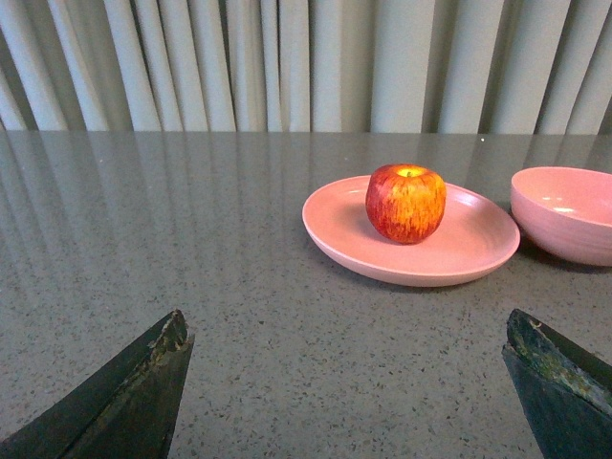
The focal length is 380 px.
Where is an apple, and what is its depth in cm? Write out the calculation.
Location: (406, 193)
Endpoints: (366, 195), (443, 211)
Size in pixels = sqrt((443 - 366)^2 + (211 - 195)^2) = 79 px
Physical size ≈ 6.8 cm
Depth = focal length * physical size / size in pixels = 380 * 6.8 / 79 = 32.7 cm
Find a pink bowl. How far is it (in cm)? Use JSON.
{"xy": [553, 222], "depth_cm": 30.4}
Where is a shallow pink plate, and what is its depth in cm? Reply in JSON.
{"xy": [476, 238], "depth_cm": 35.6}
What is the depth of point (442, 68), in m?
0.69
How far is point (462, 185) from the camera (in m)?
0.50
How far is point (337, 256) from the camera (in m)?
0.30
